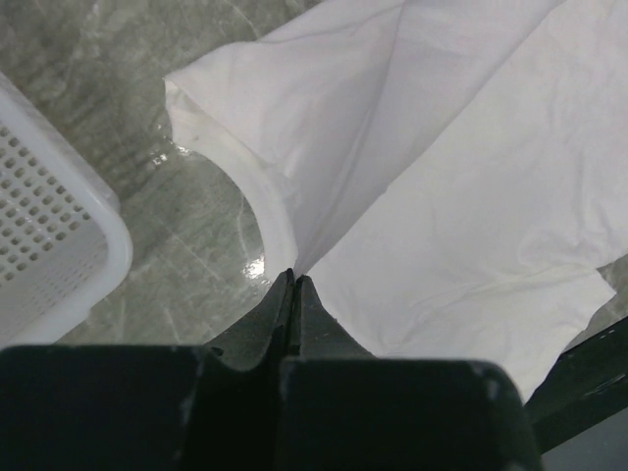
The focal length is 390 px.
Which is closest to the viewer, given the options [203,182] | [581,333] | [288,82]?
[288,82]

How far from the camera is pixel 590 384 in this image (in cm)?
45.1

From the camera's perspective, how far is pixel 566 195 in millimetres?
370

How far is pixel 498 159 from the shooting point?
0.35 meters

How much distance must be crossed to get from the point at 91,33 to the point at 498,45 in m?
0.32

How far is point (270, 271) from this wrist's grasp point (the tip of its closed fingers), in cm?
22.1

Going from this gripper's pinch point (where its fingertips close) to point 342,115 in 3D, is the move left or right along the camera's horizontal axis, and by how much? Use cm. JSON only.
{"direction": "right", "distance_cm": 3.1}

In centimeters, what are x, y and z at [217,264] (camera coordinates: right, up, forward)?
(-8.9, -2.5, 36.1)

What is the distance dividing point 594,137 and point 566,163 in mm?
32

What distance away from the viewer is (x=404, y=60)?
0.31m

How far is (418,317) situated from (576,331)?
0.621ft

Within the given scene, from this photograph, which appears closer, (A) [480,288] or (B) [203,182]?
(B) [203,182]

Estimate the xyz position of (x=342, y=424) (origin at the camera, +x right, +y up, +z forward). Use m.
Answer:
(0.002, -0.015, 0.030)

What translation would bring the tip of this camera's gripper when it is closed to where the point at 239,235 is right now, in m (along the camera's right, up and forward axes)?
(-0.061, 0.020, 0.204)

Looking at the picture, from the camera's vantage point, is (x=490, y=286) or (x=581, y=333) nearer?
(x=490, y=286)

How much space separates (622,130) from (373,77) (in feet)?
0.80

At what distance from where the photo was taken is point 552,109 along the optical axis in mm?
340

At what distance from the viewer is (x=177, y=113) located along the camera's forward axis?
0.31 metres

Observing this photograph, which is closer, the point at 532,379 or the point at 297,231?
the point at 297,231

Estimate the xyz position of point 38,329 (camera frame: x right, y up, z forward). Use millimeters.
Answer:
(-182, -61, 252)

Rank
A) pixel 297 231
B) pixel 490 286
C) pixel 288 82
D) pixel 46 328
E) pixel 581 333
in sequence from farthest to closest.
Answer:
pixel 581 333, pixel 490 286, pixel 297 231, pixel 288 82, pixel 46 328

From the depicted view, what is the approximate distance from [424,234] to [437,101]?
4.75 inches

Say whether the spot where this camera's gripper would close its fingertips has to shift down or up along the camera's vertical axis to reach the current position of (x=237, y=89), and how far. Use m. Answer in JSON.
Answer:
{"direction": "up", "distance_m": 0.137}

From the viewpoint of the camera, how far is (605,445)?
49.0cm

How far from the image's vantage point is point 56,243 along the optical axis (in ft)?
1.10

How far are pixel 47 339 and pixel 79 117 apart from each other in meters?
0.17

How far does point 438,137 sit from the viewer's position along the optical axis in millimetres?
339
